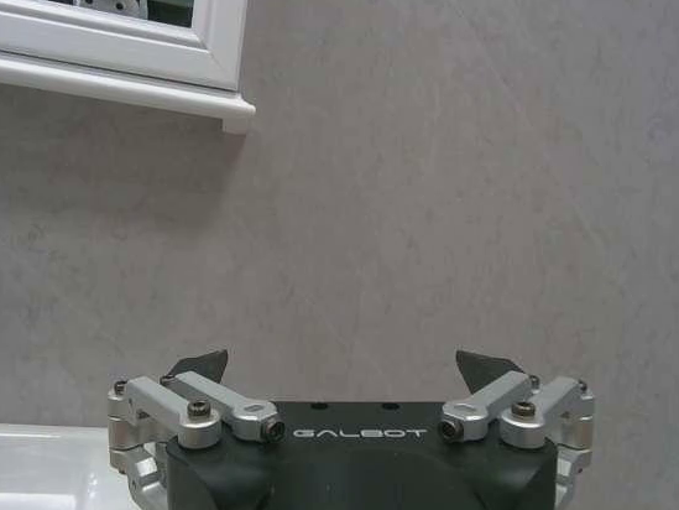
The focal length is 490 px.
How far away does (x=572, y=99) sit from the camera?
0.632 m

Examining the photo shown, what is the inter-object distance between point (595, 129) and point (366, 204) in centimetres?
33.0

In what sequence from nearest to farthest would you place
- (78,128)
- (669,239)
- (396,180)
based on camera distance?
(78,128) → (396,180) → (669,239)

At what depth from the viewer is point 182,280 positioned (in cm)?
54.6

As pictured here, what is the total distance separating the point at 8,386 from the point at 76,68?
356 millimetres

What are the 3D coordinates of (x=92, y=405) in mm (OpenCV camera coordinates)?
(-283, 172, 536)

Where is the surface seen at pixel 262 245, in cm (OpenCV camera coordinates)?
(-9.1, -1.2, 56.3)

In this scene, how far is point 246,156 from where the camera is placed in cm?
54.9

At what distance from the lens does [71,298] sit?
1.705 feet

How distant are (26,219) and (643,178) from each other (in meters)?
0.777

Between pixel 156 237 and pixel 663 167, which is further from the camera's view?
pixel 663 167

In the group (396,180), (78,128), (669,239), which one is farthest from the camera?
(669,239)

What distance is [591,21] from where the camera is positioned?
628 millimetres

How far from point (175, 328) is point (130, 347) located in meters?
0.054

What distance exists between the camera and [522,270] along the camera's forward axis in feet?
2.099

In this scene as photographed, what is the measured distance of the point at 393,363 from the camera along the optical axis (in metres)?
0.613

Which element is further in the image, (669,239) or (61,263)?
(669,239)

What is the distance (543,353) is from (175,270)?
49.2 centimetres

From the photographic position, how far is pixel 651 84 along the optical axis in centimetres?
65.5

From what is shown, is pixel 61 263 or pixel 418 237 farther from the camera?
pixel 418 237

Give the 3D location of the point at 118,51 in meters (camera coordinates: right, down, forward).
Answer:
(-0.196, -0.180, 0.410)

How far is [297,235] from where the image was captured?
0.571m

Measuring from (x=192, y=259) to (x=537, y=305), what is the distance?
1.475ft
